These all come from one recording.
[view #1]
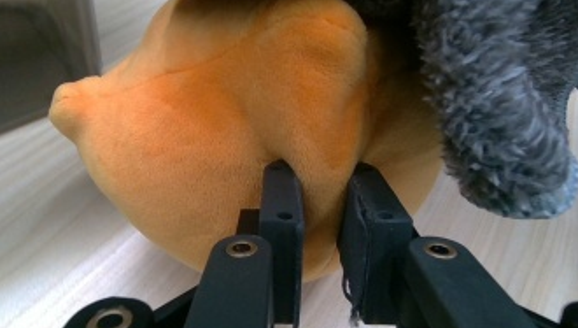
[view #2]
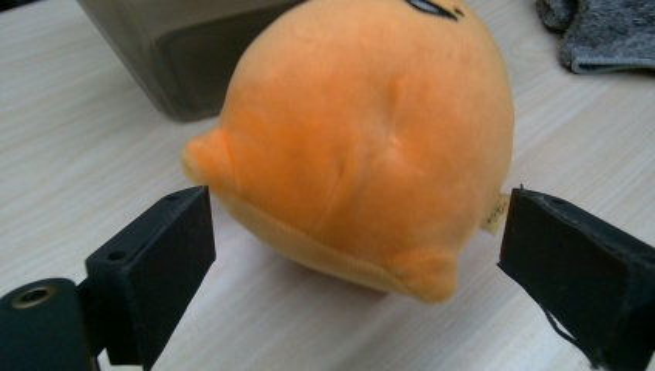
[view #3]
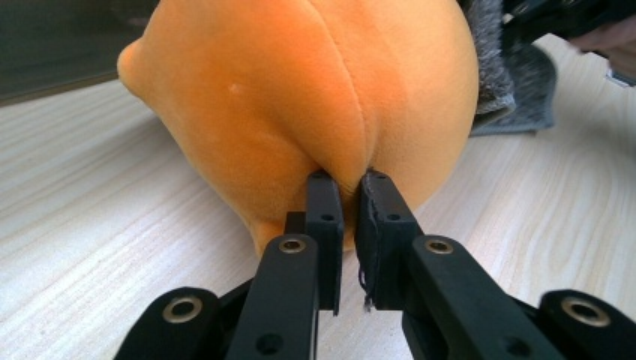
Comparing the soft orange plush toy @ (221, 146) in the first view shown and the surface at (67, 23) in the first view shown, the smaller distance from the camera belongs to the soft orange plush toy @ (221, 146) in the first view shown.
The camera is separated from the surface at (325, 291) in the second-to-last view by 6.8 inches.
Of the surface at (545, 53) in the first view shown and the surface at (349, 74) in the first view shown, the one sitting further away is the surface at (545, 53) in the first view shown.
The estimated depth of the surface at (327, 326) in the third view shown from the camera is 5.3 inches.
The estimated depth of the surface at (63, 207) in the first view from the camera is 7.3 inches.
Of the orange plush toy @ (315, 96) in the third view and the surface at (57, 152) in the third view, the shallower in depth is the orange plush toy @ (315, 96) in the third view.
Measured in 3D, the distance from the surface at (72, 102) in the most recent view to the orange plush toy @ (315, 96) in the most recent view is 6.6 inches.
